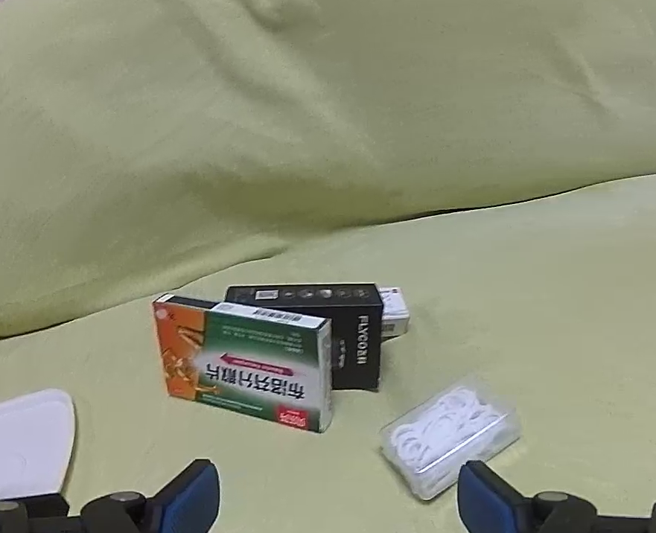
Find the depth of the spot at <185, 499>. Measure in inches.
3.9

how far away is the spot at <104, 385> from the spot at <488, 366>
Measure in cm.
34.6

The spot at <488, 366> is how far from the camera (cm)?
42.4

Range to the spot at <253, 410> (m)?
0.411

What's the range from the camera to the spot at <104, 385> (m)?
0.486

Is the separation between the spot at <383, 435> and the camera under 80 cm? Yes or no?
yes

